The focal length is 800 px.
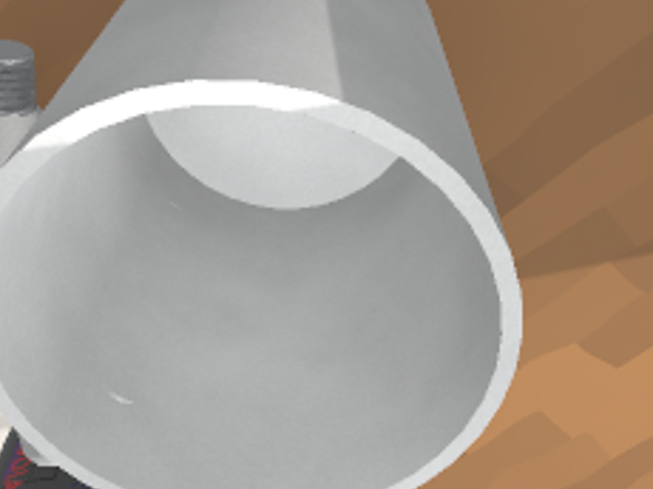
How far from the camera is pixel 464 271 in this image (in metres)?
0.146

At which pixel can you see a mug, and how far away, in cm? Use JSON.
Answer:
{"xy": [248, 240], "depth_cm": 21.4}

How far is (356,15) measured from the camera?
0.425ft

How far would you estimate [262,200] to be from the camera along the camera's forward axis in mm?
229

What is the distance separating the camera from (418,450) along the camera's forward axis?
134 mm

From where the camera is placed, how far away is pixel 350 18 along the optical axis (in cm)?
12.7

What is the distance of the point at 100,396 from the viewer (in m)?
0.144

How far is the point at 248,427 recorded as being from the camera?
0.156 m
